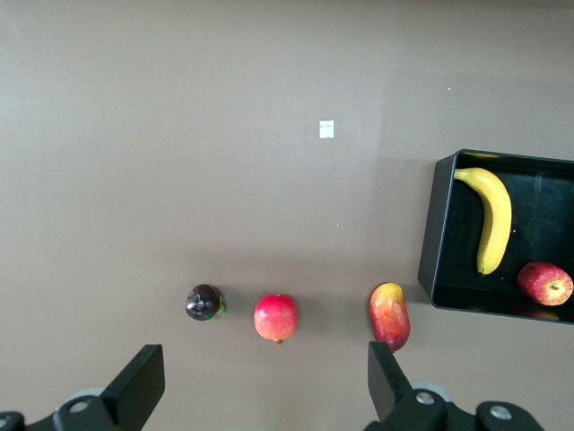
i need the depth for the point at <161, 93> Around 0.609 m.
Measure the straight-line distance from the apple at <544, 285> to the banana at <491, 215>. Roughly 0.142 m in a straight line.
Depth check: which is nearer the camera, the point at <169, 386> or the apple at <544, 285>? Should be the apple at <544, 285>.
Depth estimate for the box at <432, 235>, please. 0.566 m or so.
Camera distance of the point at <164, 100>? Looks like 0.610 m.
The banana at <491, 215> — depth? The camera is 0.573 m from the banana at <491, 215>.
